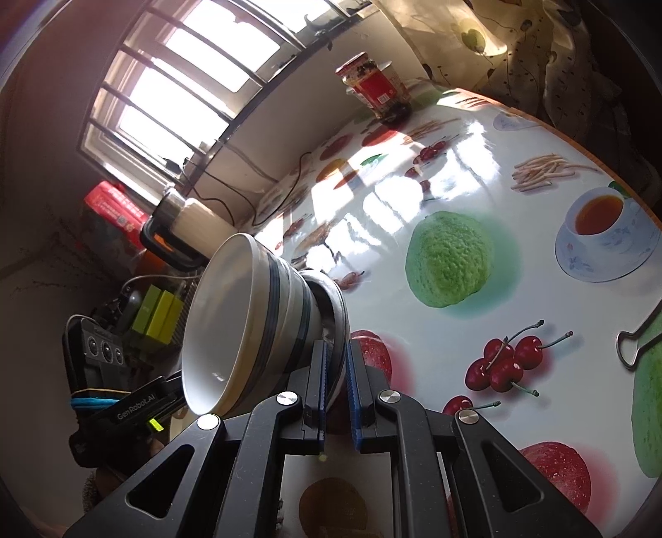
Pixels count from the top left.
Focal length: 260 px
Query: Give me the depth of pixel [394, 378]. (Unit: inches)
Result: 6.2 in or so.
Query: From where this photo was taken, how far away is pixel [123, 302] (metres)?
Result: Roughly 0.571 m.
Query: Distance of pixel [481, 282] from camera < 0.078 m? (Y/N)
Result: N.
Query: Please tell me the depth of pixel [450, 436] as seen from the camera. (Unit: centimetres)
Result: The depth is 6.1 cm.
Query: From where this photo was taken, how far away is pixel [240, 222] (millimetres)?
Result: Its depth is about 747 mm.
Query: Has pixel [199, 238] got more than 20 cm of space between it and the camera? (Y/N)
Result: Y.
